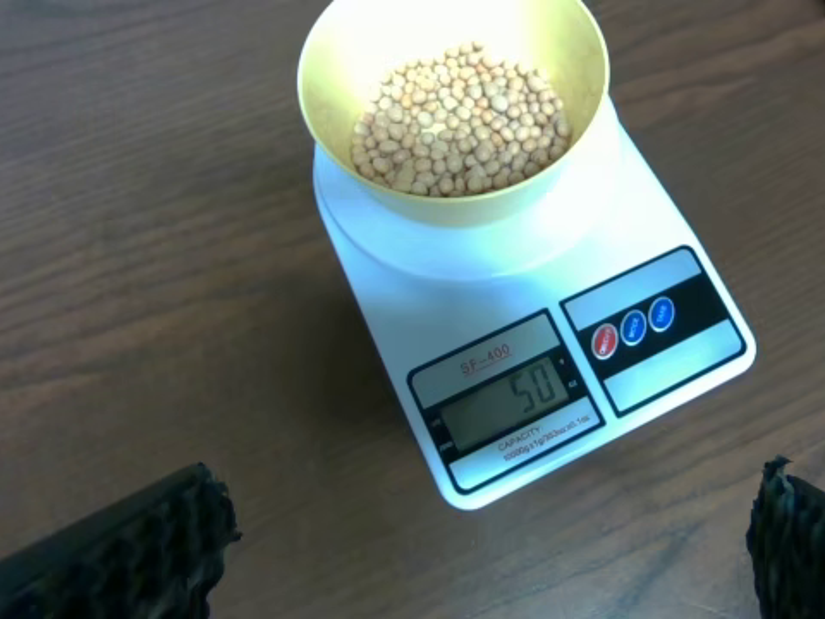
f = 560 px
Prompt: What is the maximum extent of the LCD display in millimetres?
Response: 51 mm.

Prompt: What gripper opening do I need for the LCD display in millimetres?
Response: 20 mm.

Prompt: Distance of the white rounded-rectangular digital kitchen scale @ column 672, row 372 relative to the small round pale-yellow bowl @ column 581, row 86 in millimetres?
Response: 127 mm.

